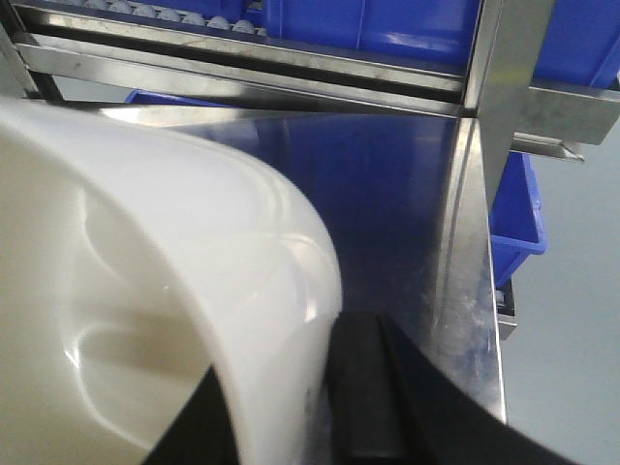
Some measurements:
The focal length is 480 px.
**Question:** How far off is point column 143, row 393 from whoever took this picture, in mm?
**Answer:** 167 mm

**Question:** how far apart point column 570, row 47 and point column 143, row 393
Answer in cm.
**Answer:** 58.8 cm

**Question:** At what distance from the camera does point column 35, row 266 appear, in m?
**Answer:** 0.161 m

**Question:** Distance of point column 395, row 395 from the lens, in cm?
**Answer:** 8.6 cm

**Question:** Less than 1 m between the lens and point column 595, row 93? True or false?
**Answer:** true

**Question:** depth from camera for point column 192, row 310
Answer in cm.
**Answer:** 7.5 cm

